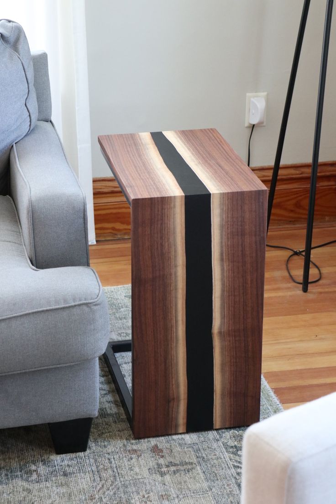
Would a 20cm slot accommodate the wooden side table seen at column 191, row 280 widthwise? nope
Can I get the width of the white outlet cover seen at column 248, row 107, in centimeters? 7.3cm wide.
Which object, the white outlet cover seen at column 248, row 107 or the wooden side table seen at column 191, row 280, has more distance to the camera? The more distant is the white outlet cover.
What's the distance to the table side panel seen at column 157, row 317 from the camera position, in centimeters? It's about 228.1cm away.
